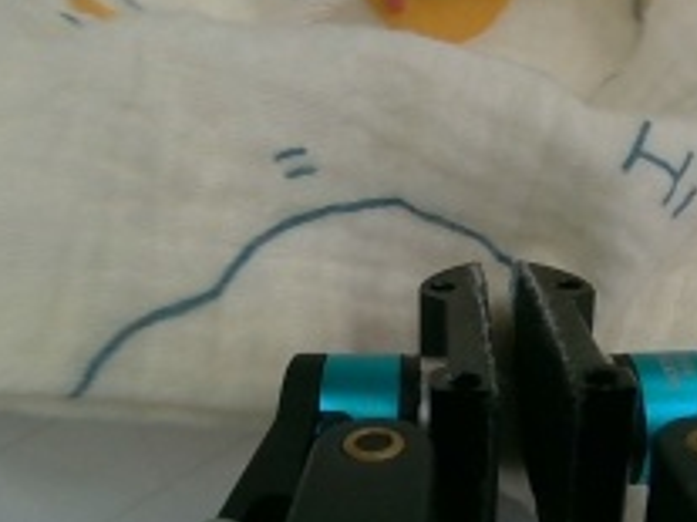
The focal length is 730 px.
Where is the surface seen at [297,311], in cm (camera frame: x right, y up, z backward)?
(-0.6, -0.7, -9.4)

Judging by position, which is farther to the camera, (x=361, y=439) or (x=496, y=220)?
(x=496, y=220)

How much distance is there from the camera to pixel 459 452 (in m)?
0.07

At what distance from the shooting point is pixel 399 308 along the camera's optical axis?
0.10 m

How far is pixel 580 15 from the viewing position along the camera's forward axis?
0.14 meters

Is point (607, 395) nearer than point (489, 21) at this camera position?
Yes

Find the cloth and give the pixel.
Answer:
[267,166]

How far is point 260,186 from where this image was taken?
0.322 feet

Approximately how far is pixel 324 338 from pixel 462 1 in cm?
8.1

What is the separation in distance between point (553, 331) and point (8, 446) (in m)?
0.09

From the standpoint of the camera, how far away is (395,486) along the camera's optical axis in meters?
0.06

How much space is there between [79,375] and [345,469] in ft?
0.14

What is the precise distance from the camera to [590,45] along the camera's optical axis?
0.435ft

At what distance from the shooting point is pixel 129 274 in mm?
95

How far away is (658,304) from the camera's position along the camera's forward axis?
97 mm

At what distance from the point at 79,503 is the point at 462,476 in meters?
0.06

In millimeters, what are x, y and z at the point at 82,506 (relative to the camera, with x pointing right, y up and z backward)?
(-38, -36, -108)

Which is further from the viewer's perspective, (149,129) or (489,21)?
(489,21)
